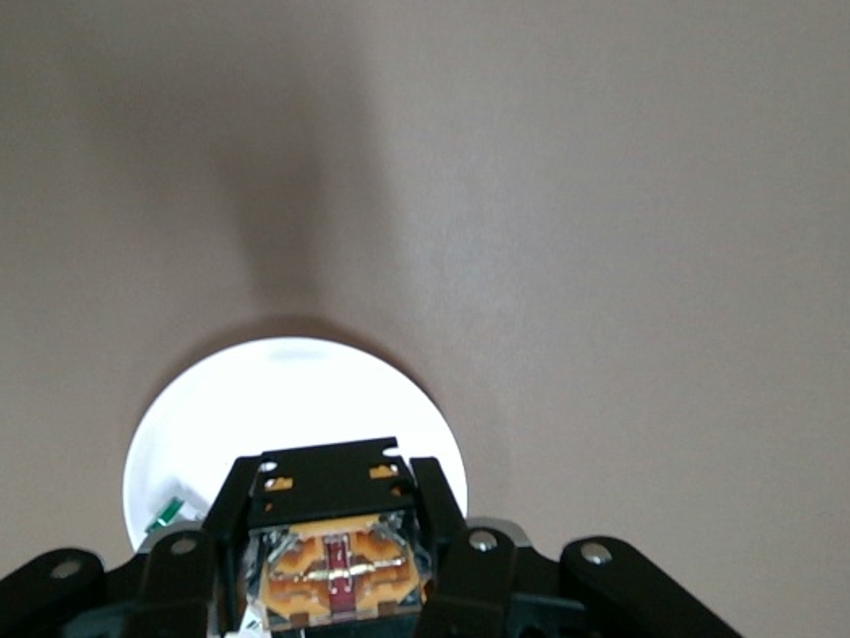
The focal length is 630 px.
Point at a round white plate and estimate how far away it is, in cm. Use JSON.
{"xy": [276, 393], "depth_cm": 34.0}
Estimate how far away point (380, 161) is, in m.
0.328
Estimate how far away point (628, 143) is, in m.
0.327
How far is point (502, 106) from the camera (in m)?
0.324
